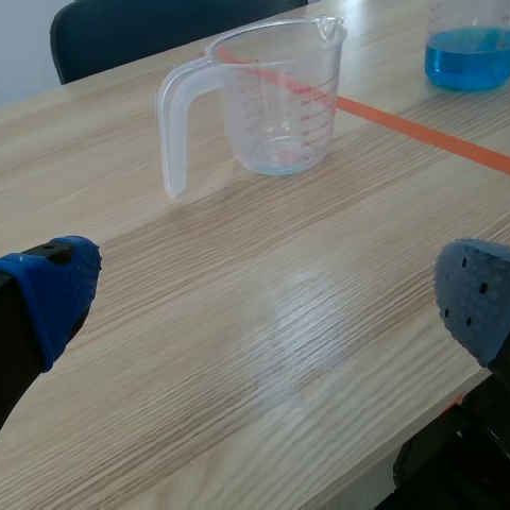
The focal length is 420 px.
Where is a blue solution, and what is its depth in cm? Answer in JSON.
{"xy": [473, 57], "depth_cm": 34.4}
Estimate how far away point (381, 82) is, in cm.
41.9
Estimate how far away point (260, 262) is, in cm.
24.8
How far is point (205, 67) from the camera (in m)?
0.258
